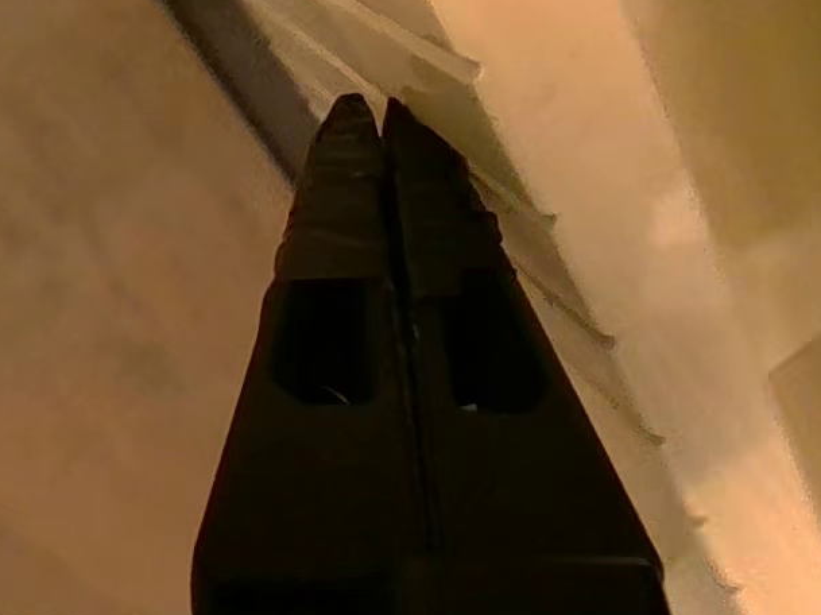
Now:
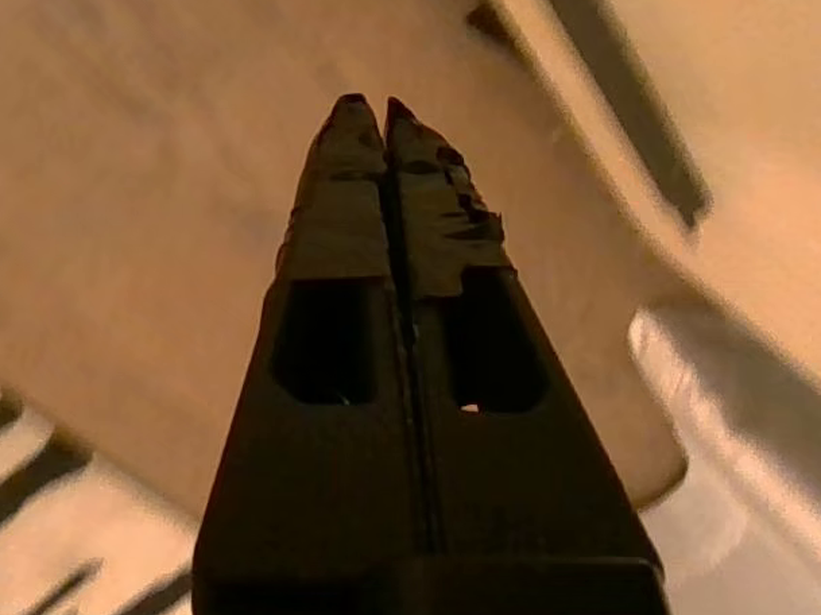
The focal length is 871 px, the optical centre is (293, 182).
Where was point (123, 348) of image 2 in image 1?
out of view
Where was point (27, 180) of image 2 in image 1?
out of view
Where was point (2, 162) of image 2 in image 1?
out of view
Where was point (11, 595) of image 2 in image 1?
out of view
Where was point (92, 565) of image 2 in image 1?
out of view
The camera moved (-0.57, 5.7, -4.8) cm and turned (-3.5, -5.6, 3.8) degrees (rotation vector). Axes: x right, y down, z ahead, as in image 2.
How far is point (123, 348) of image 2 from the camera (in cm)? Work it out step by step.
In image 1: out of view, so can't triangulate
Depth by eye ≈ 64.8 cm
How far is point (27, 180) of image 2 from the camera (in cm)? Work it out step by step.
In image 1: out of view, so can't triangulate
Depth by eye ≈ 57.7 cm
